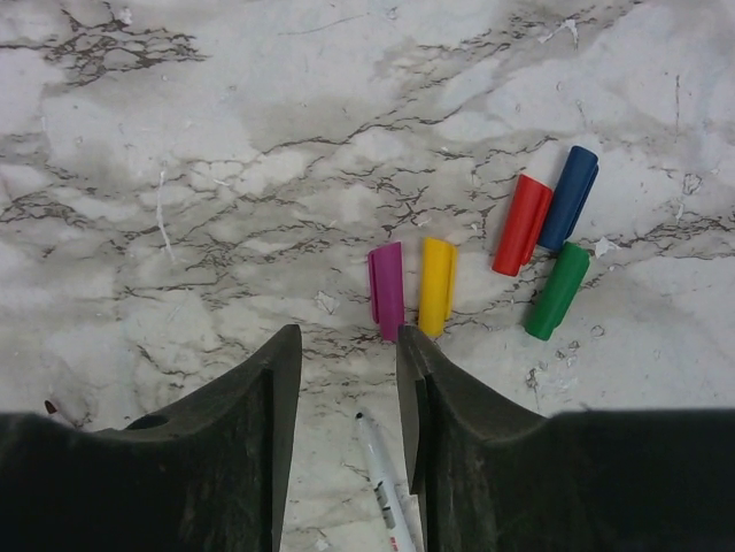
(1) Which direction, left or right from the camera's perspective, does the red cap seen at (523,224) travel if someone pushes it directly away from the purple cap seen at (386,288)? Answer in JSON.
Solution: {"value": "right"}
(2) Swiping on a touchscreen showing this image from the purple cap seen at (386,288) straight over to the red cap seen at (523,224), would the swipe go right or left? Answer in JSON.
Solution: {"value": "right"}
